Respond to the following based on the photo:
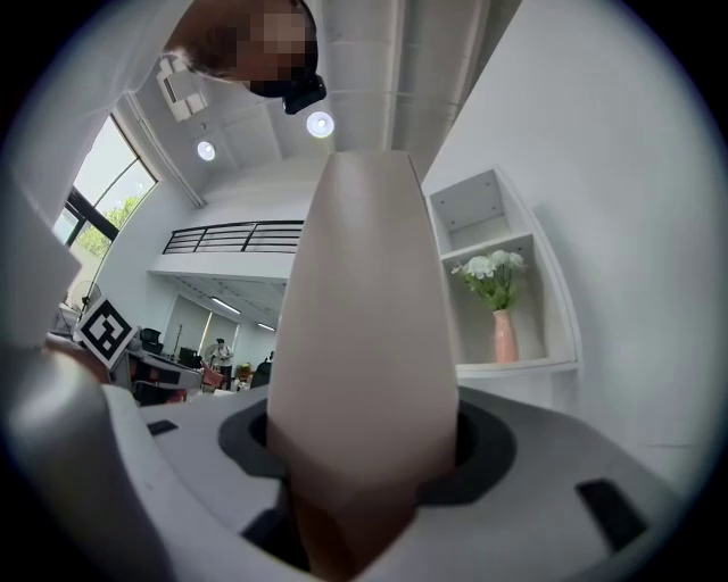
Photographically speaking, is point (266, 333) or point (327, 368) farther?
point (266, 333)

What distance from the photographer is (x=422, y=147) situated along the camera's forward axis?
12.696 feet

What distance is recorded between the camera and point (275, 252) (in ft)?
8.581

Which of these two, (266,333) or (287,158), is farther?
(266,333)

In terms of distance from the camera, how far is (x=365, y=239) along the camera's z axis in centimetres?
9.8

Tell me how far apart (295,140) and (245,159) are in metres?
1.699

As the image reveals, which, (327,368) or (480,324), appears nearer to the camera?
(327,368)

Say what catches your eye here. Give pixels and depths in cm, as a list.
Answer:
- box (361, 342): 7.7 cm

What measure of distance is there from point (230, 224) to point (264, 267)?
188.8cm

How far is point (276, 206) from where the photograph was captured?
333.8cm

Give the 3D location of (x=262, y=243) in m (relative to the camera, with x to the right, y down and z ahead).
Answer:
(-1.952, -0.942, 2.940)

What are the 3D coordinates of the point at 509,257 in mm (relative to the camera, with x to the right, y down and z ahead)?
(348, -86, 338)

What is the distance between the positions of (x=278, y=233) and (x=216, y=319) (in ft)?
16.423

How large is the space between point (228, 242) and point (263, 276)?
1.602 meters

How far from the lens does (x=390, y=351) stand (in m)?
0.075

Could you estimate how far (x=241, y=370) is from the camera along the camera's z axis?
17.762 ft

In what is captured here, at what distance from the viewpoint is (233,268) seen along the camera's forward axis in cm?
248.1

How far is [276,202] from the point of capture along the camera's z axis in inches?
132.91
